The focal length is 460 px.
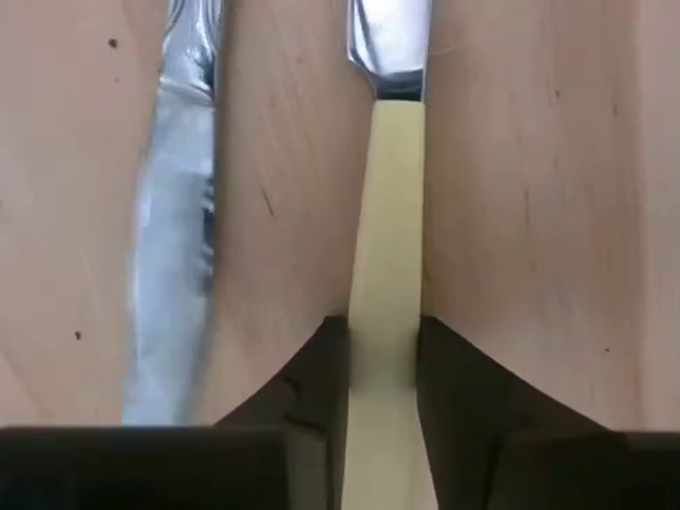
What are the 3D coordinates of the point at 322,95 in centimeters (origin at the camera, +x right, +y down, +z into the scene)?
(-0.3, -2.8, 8.1)

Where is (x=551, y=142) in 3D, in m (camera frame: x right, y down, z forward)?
(0.033, -0.017, 0.070)

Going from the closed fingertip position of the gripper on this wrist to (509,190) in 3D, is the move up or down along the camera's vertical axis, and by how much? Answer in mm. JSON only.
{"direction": "up", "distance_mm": 29}

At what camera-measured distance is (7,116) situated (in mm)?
84

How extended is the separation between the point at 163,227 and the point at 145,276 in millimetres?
12

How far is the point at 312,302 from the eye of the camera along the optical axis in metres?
0.095

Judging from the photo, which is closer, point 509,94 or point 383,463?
point 509,94

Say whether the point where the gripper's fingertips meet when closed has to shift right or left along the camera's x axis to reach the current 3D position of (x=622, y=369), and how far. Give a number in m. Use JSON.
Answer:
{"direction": "right", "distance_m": 0.039}

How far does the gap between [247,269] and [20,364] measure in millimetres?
57

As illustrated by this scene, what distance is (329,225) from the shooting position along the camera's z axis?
3.46 inches

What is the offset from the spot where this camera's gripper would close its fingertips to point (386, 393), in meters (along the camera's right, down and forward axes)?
(-0.003, 0.008, -0.020)

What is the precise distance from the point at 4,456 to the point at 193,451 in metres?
0.014

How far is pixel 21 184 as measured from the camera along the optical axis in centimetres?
8.9

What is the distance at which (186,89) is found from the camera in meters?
0.082

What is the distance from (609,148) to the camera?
0.232ft

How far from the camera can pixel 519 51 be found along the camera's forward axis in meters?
0.067

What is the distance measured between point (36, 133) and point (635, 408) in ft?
0.403

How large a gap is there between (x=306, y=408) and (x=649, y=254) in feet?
0.210

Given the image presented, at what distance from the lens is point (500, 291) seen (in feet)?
0.263

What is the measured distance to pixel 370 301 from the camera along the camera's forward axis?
0.280 feet

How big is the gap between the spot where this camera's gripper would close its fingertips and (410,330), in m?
0.023

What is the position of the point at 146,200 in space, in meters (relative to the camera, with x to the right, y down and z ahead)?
(-0.037, -0.010, 0.088)

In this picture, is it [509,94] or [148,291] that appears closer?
[509,94]

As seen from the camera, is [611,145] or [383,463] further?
[383,463]

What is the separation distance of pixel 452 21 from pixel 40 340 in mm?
103
